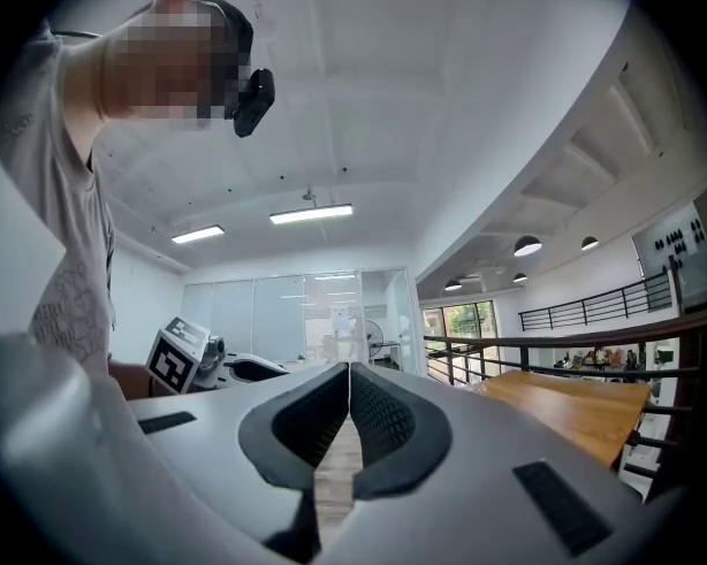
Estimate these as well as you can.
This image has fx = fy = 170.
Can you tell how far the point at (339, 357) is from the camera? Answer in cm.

283.4 cm

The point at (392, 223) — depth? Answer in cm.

354.8 cm

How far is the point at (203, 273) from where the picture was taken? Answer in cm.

329.8 cm

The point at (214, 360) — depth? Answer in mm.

197 mm

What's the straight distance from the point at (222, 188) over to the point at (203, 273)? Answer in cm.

206.8 cm

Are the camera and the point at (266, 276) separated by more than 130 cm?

yes

